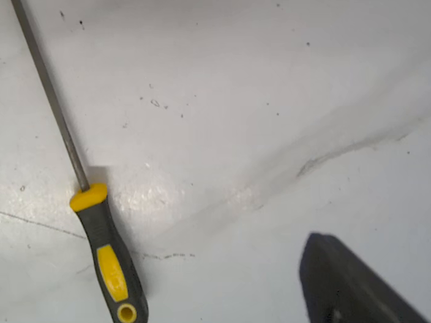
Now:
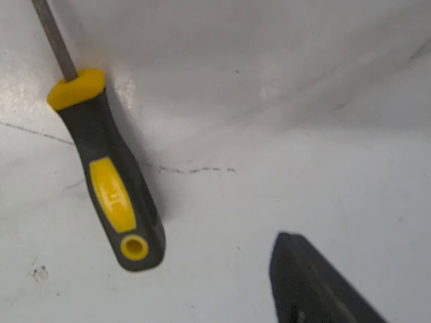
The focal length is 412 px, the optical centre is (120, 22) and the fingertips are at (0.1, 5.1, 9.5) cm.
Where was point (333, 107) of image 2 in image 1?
[255, 208]
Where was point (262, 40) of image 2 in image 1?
[206, 163]
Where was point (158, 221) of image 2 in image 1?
[143, 295]
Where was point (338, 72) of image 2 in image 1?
[255, 184]
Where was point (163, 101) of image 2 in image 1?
[145, 205]
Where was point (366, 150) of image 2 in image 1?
[279, 238]
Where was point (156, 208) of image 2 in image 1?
[141, 285]
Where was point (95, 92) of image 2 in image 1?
[102, 197]
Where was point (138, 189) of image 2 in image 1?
[129, 269]
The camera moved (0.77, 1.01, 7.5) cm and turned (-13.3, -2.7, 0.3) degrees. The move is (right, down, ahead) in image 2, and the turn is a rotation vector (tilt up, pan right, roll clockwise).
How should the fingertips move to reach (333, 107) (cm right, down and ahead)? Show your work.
Same point in image 1: (255, 208)
Lens distortion: small
Corrected for the turn = (255, 208) rotated by (13.3, 2.7, -0.3) degrees = (267, 103)
Disparity in x = 267 - 333 = -66 px
Pixels from centre = 267 - 120 = 147 px
Depth = (focal length · move right - pixels from centre · move ahead) / disparity = (412 · 0.77 - 147 · 7.5) / (-66) = (317.24 - 1102.5) / (-66) = -785.26 / (-66) = 11.9 cm
Right of the camera ≈ 6.2 cm
Down from the camera ≈ 2.3 cm
Offset = (right, down, depth) - fingertips = (6.2, 2.3, 11.9) - (0.1, 5.1, 9.5) = (6.1, -2.8, 2.4) cm
Between the fingers? no
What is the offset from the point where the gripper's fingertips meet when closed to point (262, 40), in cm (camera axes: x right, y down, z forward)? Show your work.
Same point in image 1: (206, 163)
Lens distortion: small
Corrected for the turn = (206, 163) rotated by (13.3, 2.7, -0.3) degrees = (222, 63)
Disparity in x = 222 - 262 = -40 px
Pixels from centre = 222 - 120 = 102 px
Depth = (focal length · move right - pixels from centre · move ahead) / disparity = (412 · 0.77 - 102 · 7.5) / (-40) = (317.24 - 765) / (-40) = -447.76 / (-40) = 11.2 cm
Right of the camera = (x - centre x) · depth / focal length = (262 - 120) · 11.2 / 412 = 3.9 cm
Down from the camera = (y - centre y) · depth / focal length = (40 - 22) · 11.2 / 412 = 0.5 cm
Offset = (right, down, depth) - fingertips = (3.9, 0.5, 11.2) - (0.1, 5.1, 9.5) = (3.8, -4.6, 1.7) cm
Between the fingers? no
